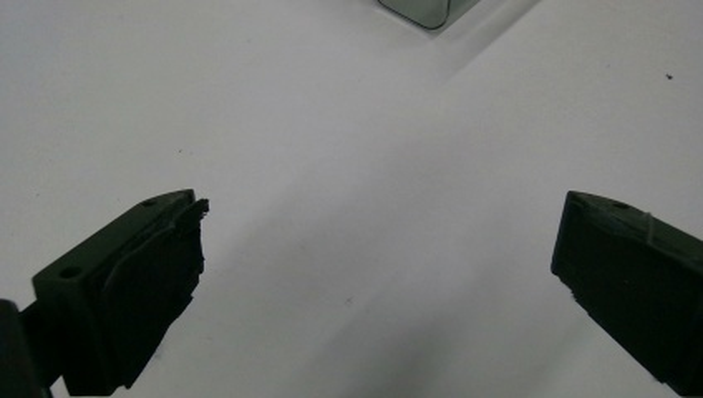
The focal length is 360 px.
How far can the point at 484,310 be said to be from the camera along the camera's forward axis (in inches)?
5.25

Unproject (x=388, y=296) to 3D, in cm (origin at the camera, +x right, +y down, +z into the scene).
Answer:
(1.5, 3.8, 14.0)

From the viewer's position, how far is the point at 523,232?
0.144 m

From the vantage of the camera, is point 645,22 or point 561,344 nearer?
point 561,344

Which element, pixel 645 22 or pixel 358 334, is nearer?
pixel 358 334

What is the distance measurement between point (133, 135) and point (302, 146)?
98 millimetres

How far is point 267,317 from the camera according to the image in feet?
0.468

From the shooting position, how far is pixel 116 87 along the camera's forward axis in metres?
0.215

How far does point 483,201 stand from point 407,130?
0.050 metres

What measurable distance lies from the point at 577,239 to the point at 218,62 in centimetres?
20.5

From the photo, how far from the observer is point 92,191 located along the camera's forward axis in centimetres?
18.2

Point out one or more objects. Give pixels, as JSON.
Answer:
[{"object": "box", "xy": [426, 9]}]

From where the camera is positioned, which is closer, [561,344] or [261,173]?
[561,344]

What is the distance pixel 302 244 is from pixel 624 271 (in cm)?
11.2

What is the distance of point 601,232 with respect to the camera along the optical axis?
0.255 ft

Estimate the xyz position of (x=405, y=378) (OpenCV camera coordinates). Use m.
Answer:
(0.020, 0.064, 0.127)

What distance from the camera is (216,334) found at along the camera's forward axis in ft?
0.466

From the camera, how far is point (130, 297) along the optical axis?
0.064 m
